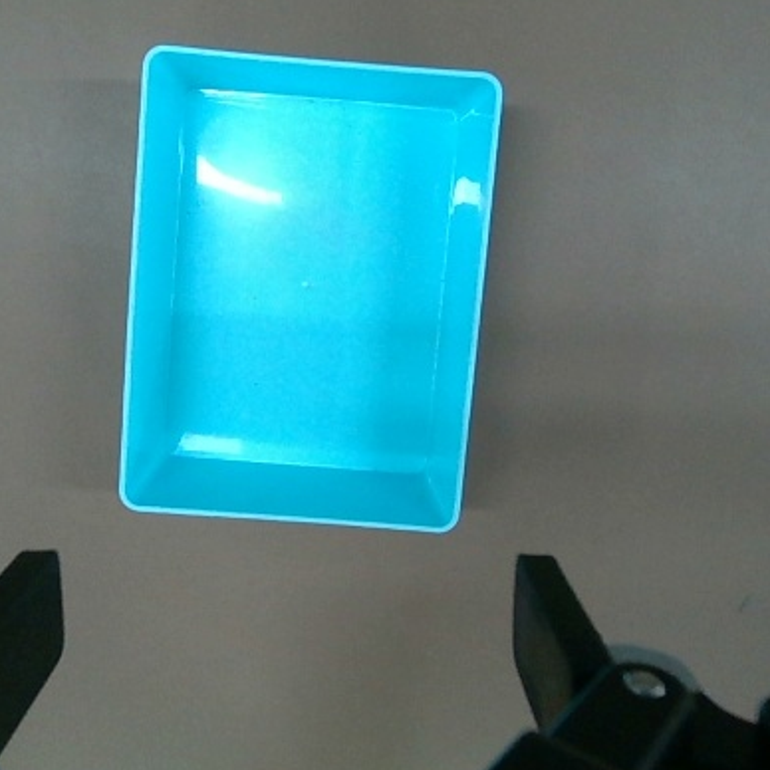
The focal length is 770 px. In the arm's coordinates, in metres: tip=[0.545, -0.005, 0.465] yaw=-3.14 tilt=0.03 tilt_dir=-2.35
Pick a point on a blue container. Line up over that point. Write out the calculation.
Blue container: pixel (153, 300)
Where the gripper would land: (312, 346)
Gap right in the picture ≈ -0.117 m
Gap up in the picture ≈ 0.042 m
Picture right, in the arm's axes = (cos(yaw), sin(yaw)) = (cos(-3.14), sin(-3.14)) = (-1.000, -0.002)
Picture up, in the arm's axes = (-sin(yaw), cos(yaw)) = (0.002, -1.000)
Move = gap right * picture right + gap up * picture up = -0.117 * (-1.000, -0.002) + 0.042 * (0.002, -1.000) = (0.117, -0.042) m
Target = tip + move = (0.545, -0.005) + (0.117, -0.042) = (0.662, -0.047) m
Length of the move = sqrt(0.117^2 + (-0.042)^2) = 0.124 m
Lined up before the move (within 0.02 m)? 0.124 >= 0.02, so no
